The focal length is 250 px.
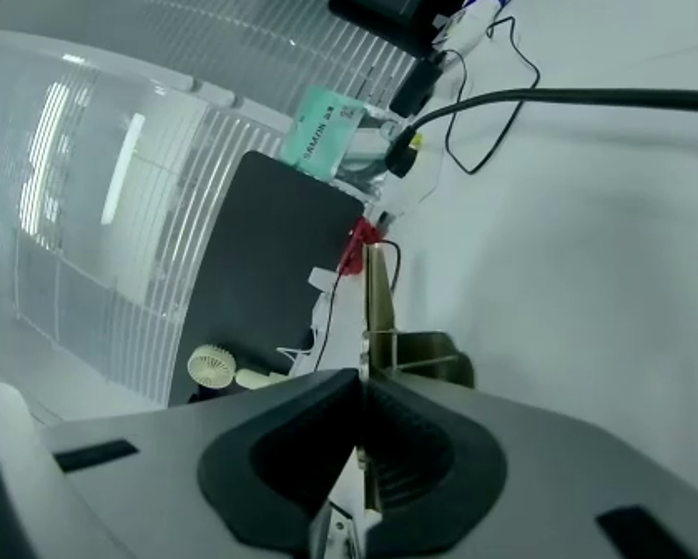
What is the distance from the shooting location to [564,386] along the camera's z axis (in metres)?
0.07

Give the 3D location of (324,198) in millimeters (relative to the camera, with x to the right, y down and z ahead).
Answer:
(-43, -140, 420)

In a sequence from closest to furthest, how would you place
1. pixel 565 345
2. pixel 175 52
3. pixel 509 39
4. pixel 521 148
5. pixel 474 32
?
pixel 565 345
pixel 521 148
pixel 509 39
pixel 474 32
pixel 175 52

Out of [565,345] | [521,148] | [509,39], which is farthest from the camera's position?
[509,39]

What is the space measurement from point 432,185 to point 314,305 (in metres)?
0.32

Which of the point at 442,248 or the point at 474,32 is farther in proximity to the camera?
the point at 474,32

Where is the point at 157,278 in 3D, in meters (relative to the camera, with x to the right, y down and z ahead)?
(-0.442, 0.008, 0.505)

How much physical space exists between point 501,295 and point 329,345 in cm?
29.8

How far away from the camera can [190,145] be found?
0.42 m

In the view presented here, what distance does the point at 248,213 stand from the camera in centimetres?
41.1

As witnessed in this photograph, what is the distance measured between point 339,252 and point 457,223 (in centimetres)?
29.2

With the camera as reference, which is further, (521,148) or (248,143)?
(248,143)

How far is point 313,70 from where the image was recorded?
0.38 metres

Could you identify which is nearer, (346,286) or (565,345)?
(565,345)

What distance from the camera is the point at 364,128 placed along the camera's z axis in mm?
385

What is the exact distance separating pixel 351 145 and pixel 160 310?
1.859 ft

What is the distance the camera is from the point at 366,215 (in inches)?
16.86

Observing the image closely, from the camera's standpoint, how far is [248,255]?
0.43 m

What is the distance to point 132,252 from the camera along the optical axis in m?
0.48

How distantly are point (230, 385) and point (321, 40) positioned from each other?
2.363 ft

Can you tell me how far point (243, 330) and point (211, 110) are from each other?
443mm

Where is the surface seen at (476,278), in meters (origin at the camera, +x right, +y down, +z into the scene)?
(0.077, 0.001, 0.143)

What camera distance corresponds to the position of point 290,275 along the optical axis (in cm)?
45.5
